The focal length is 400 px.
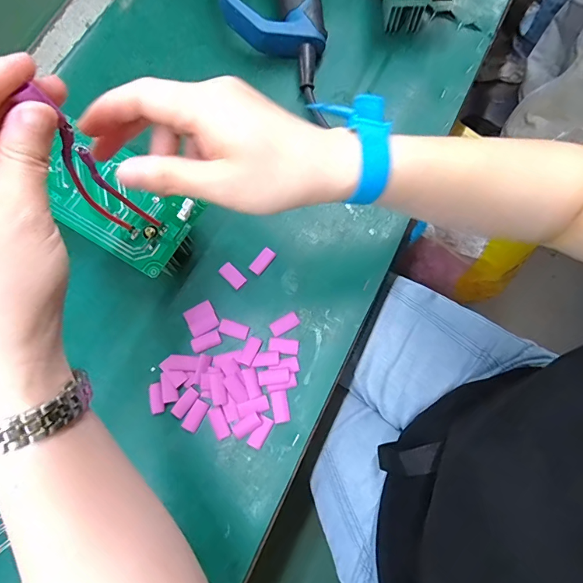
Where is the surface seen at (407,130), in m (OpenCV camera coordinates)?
(0.115, -0.160, 0.401)

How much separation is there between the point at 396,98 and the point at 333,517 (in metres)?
0.472

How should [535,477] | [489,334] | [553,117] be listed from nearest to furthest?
[535,477] < [489,334] < [553,117]

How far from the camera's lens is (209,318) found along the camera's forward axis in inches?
13.78

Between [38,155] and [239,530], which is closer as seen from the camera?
[38,155]

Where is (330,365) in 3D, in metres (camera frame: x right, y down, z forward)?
(0.033, 0.063, 0.343)

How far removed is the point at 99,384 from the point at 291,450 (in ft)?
0.550

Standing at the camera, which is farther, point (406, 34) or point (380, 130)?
point (406, 34)

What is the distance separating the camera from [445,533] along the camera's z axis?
25.2 centimetres

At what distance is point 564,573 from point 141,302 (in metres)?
0.330

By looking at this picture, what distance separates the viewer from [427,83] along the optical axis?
41.1cm

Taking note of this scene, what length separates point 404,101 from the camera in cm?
40.8

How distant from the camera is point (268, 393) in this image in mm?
333

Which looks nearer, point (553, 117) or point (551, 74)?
point (553, 117)

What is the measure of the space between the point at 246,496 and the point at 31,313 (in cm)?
22.1

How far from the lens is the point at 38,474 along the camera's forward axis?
0.174 m

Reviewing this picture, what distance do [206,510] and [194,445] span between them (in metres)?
0.049

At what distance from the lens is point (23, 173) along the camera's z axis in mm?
173

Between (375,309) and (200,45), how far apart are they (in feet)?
1.181

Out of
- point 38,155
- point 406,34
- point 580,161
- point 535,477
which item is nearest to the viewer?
point 38,155

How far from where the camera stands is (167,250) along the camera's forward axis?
315mm

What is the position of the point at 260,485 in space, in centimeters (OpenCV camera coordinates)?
(-2.4, 15.2, 31.7)

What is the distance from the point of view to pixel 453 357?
1.614 ft
